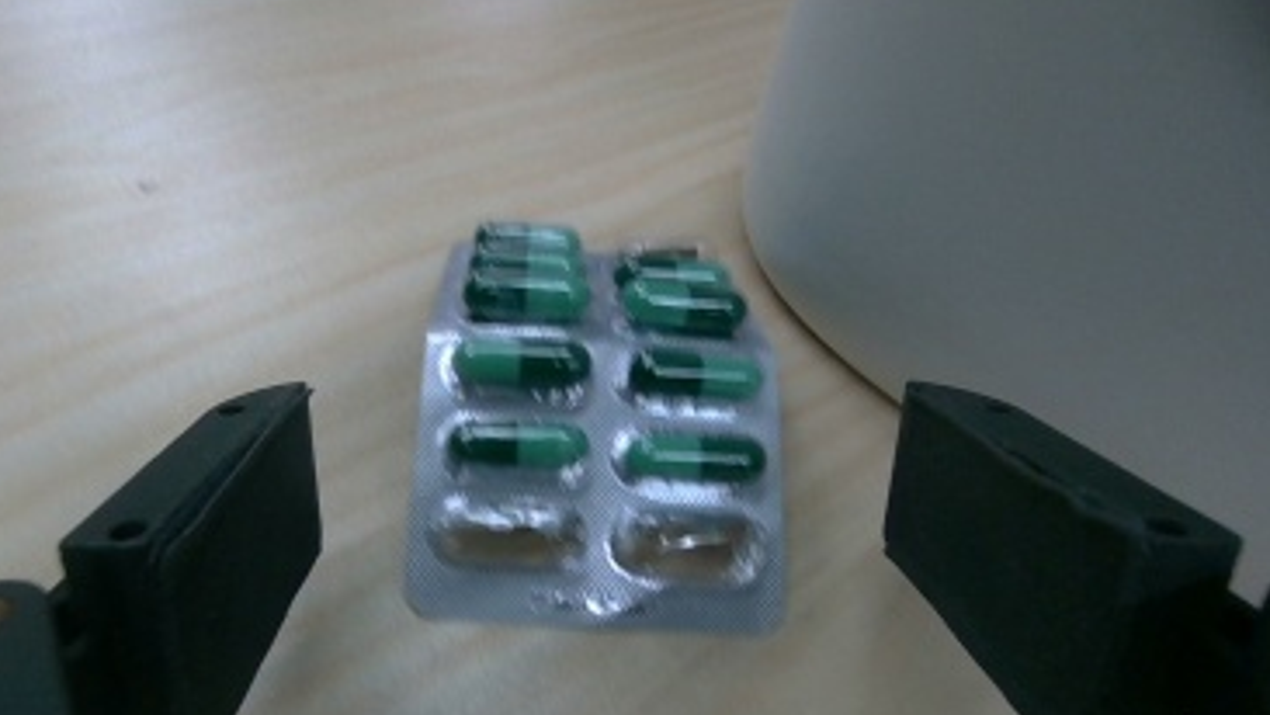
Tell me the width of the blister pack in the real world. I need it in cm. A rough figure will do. 6
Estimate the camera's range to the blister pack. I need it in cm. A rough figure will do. 11
